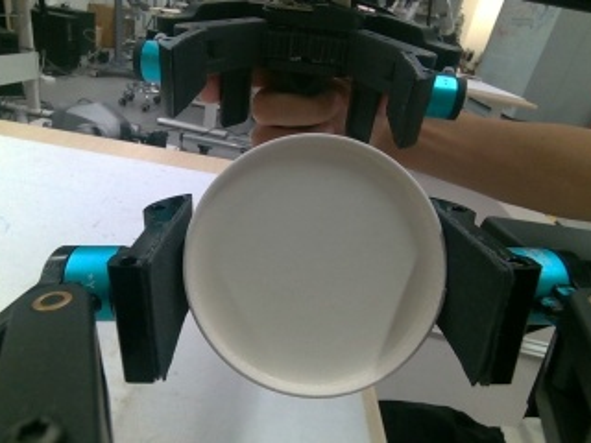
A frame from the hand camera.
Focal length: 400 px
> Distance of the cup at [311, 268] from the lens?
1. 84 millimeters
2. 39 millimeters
1.
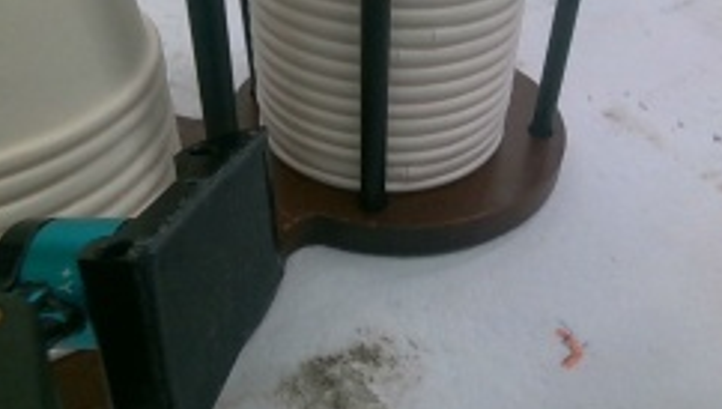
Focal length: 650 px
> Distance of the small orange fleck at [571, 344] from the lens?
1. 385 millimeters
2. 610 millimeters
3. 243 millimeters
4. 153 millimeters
4.
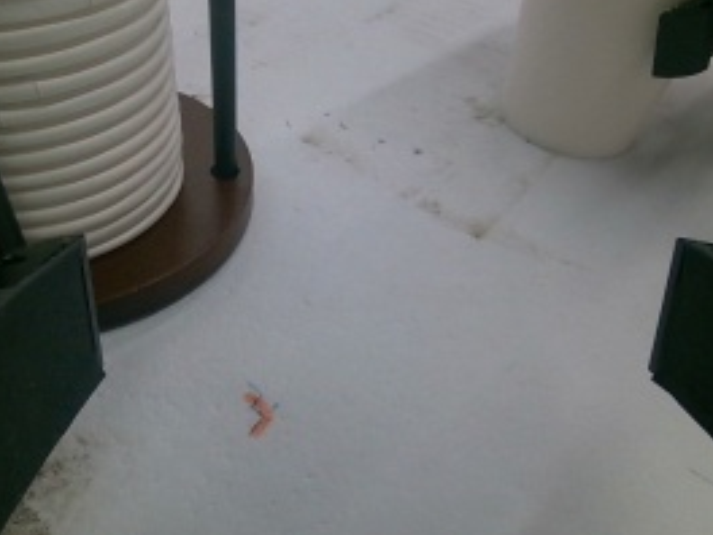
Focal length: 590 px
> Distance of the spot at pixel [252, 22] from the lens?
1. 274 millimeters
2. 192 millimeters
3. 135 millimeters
1.
